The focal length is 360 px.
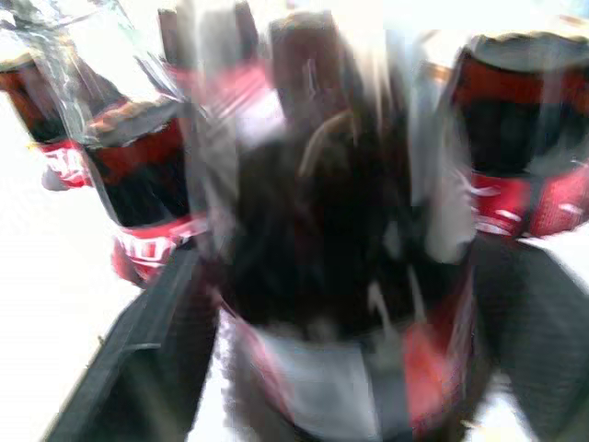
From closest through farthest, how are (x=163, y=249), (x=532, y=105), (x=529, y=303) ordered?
(x=529, y=303)
(x=532, y=105)
(x=163, y=249)

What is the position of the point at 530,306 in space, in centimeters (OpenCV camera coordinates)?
(4.4, 1.6, 6.6)

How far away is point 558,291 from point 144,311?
0.07 meters

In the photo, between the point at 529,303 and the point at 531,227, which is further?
the point at 531,227

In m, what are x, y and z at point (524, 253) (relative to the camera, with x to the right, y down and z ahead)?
(0.046, 0.007, 0.071)

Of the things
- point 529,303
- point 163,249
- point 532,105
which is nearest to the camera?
point 529,303

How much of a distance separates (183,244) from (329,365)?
0.136 feet

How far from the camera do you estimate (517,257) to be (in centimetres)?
7.1

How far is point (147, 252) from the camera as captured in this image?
4.91 inches

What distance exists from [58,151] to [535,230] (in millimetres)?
203

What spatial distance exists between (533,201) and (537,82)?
34 millimetres

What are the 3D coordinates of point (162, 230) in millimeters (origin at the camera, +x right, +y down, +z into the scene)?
(-42, 4, 120)

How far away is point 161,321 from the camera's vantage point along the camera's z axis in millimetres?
63

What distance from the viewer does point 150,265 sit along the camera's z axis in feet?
0.41

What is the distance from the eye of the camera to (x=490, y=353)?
0.236 ft

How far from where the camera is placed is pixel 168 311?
6.4 cm

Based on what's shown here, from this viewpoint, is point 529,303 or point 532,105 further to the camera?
point 532,105

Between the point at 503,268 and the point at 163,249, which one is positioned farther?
the point at 163,249

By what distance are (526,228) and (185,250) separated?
100 mm

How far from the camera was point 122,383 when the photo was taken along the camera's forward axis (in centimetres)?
5.8

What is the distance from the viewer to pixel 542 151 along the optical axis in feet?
0.33

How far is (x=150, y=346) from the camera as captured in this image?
2.37 inches

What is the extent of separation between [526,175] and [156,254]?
117 millimetres
